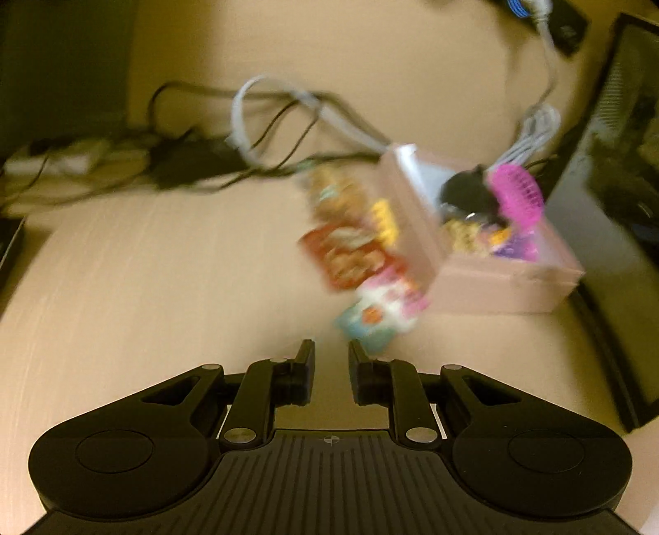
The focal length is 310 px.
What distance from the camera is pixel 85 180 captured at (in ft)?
0.891

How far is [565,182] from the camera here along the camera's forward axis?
33.1 cm

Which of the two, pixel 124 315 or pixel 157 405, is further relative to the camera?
pixel 124 315

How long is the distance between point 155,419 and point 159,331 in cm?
14.5

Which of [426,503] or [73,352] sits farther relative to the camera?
[73,352]

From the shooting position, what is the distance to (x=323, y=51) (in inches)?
11.54

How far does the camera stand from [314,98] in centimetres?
33.5

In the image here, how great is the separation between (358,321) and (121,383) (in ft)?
0.529

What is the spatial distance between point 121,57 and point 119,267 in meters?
0.173

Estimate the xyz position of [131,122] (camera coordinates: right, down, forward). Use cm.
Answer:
(-25.9, -19.4, 31.2)

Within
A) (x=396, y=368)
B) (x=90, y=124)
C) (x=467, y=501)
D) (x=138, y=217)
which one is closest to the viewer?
(x=467, y=501)

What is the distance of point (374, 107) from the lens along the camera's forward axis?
350mm

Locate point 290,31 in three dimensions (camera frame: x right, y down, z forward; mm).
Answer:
(-44, -269, 271)

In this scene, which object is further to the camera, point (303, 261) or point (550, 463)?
point (303, 261)

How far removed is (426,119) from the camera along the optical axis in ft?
1.196

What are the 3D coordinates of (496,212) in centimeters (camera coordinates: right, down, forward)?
(19.4, -6.7, 31.8)

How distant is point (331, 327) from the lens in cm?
22.4

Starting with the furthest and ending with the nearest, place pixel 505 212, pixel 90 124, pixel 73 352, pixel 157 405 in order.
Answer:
1. pixel 505 212
2. pixel 90 124
3. pixel 73 352
4. pixel 157 405

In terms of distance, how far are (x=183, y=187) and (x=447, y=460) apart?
0.336m

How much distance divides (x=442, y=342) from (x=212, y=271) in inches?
7.57

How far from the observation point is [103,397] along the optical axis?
14.1 cm

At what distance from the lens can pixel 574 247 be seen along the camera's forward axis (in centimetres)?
31.7

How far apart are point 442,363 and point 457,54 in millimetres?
361
